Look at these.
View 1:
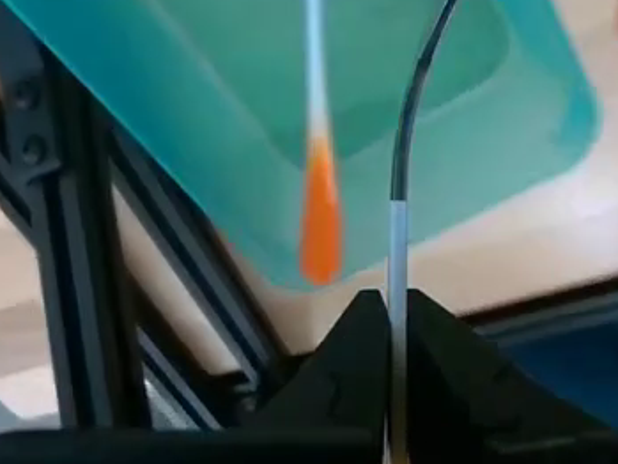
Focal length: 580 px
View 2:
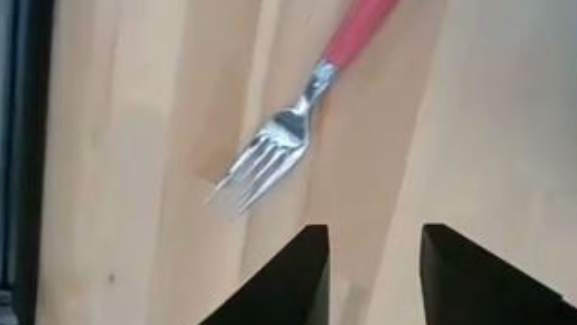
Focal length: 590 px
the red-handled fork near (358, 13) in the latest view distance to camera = 10.8 inches
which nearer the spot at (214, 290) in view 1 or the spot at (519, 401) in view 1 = the spot at (519, 401) in view 1
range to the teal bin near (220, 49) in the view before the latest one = 9.0 inches
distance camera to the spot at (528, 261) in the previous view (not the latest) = 11.8 inches
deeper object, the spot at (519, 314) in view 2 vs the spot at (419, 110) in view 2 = the spot at (419, 110) in view 2
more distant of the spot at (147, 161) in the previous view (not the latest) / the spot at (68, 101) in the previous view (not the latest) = the spot at (147, 161) in the previous view (not the latest)
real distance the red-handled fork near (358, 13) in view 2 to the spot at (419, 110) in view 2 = 2.1 inches
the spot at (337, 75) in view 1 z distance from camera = 9.3 inches
